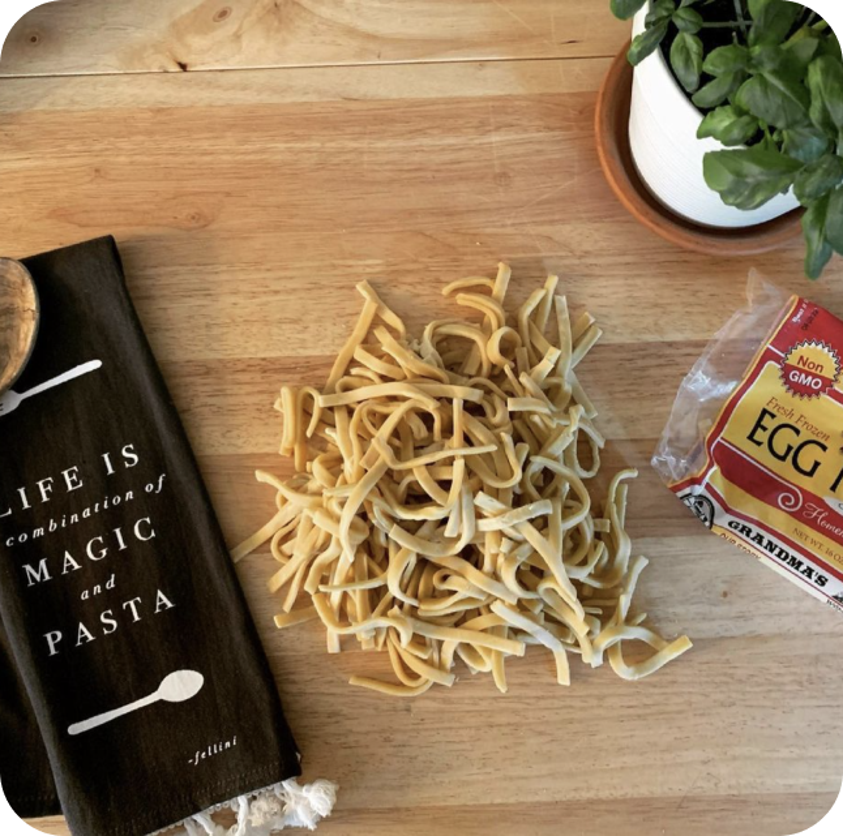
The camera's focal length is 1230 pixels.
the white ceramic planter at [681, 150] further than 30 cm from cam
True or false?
True.

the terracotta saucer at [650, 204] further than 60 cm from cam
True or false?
True.

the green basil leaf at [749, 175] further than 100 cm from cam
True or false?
False.

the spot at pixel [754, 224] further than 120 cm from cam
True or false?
False.

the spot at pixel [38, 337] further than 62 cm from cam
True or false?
True.

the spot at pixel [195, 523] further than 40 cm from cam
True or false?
True.

